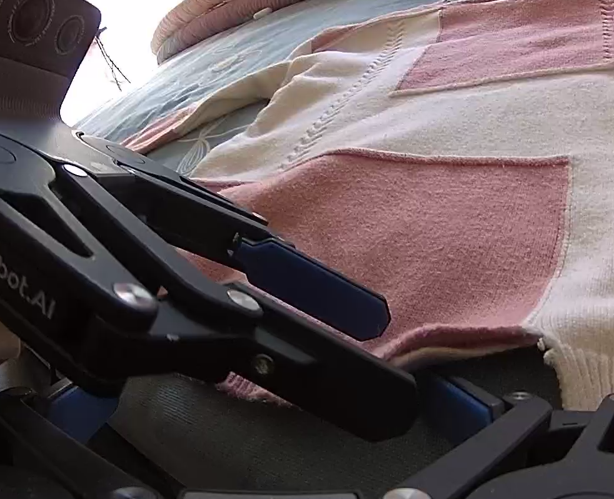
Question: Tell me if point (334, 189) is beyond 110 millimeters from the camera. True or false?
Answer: True

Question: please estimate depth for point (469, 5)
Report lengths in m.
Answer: 0.421 meters

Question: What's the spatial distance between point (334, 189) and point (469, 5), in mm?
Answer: 314 millimeters

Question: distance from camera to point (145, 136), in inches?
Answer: 23.8 inches

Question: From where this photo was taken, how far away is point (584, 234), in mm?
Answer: 165 millimeters

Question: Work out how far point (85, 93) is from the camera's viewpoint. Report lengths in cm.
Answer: 180.6 centimeters

